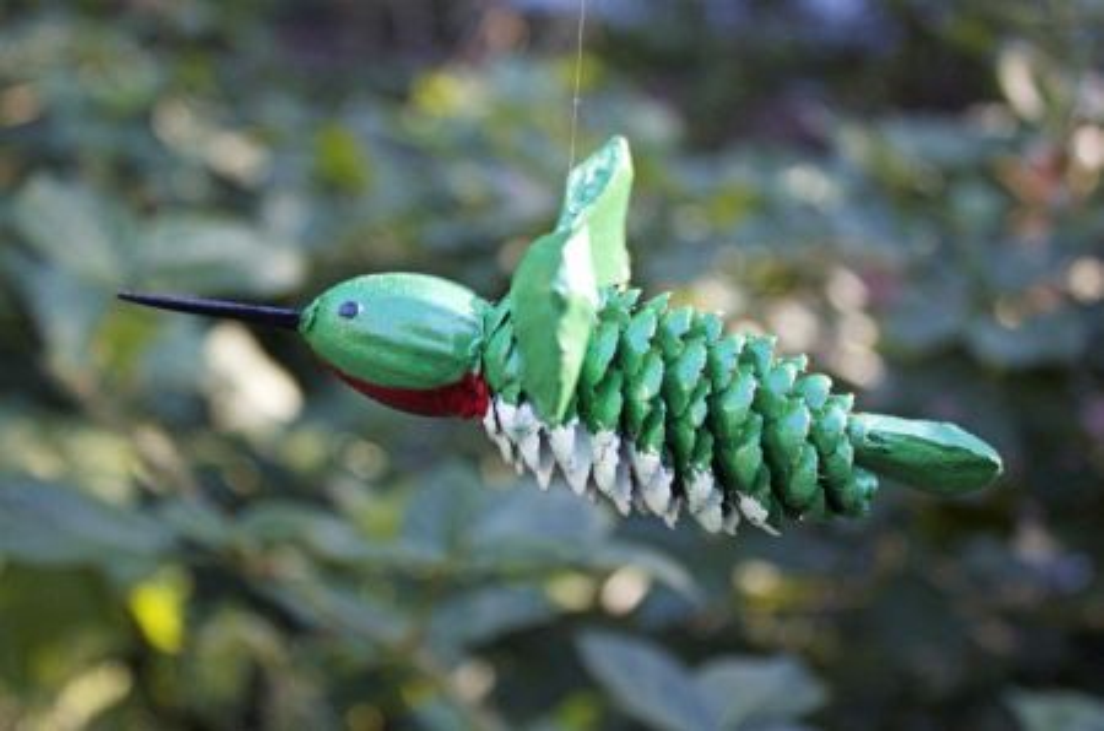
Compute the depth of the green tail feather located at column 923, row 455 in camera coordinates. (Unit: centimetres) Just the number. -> 40.6
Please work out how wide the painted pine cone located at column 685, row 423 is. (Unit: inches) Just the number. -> 1.2
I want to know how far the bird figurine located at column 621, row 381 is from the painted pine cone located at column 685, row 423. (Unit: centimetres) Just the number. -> 1.2
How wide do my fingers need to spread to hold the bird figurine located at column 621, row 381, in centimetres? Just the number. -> 5.2
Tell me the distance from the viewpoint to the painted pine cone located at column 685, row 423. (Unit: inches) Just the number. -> 15.9
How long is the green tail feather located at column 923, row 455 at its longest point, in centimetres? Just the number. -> 2.3
